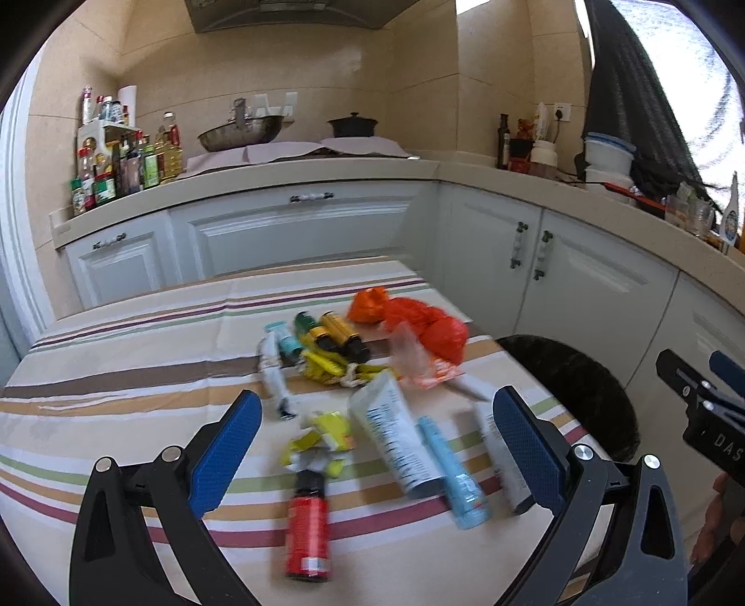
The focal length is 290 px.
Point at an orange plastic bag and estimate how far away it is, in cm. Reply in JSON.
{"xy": [368, 304], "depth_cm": 30.3}
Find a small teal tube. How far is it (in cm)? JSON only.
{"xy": [469, 504], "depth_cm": 14.0}
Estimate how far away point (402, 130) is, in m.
1.119
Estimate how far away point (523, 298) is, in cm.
64.6
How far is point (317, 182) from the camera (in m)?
0.693
